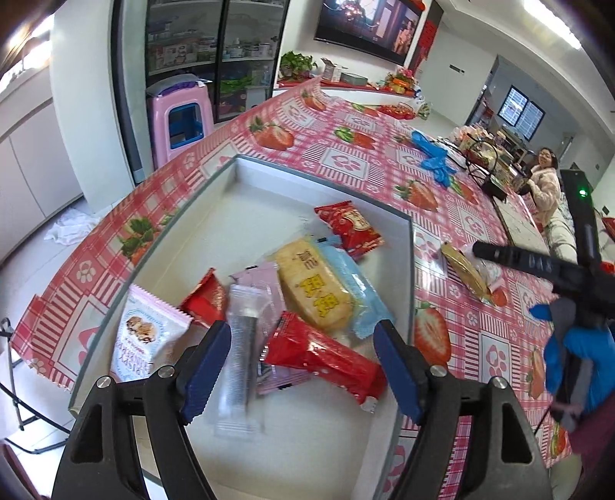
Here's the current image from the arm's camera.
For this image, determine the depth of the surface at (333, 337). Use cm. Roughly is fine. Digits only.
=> 18
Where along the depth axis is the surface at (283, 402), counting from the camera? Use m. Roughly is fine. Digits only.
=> 0.14
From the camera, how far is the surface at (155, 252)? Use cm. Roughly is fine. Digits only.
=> 16
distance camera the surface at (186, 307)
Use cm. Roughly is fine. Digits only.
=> 14
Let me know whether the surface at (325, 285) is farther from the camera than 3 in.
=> Yes.
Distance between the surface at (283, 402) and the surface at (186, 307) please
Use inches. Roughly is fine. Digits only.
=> 4
